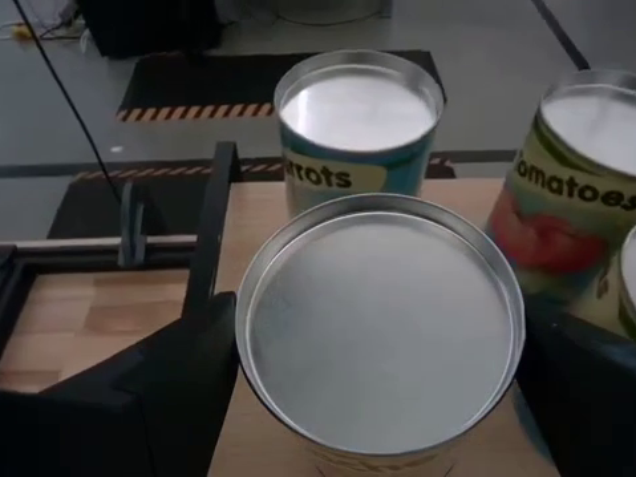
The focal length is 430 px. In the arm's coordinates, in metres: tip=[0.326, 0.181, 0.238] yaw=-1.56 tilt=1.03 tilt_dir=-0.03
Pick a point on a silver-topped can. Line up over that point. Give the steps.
Silver-topped can: at (379, 324)
Spot straight below the gripper: (378, 316)
Error right in the image ≈ -0.001 m
Error up in the image ≈ -0.005 m
Image right, in the arm's axes = (cos(yaw), sin(yaw)) = (cos(-1.56), sin(-1.56)) = (0.011, -1.000)
Image up, in the arm's axes = (-sin(yaw), cos(yaw)) = (1.000, 0.011)
Move = error right × image right + error up × image up = -0.001 × (0.011, -1.000) + (-0.005) × (1.000, 0.011) = (-0.005, 0.001) m
Goal = tip + move = (0.326, 0.181) + (-0.005, 0.001) = (0.321, 0.182) m
Distance to move = √((-0.005)² + 0.001²) = 0.005 m
Lined up to begin with (within 0.02 m)? 0.005 < 0.02, so yes
